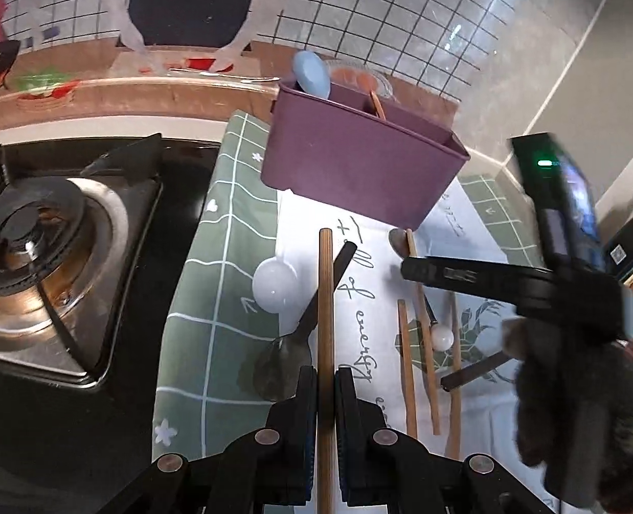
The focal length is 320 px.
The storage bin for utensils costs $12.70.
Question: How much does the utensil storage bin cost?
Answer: $12.70

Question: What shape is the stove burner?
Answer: The stove burner is round.

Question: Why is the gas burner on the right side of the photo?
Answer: It's on the left side.

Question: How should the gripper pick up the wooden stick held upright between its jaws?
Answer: Close the jaws gently on both sides of the stick and lift it slowly, keeping clear of the other utensils.

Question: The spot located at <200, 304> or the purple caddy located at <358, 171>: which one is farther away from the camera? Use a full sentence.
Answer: In this photo, of the spot located at <200, 304> and the purple caddy located at <358, 171>, the more distant one is the purple caddy.

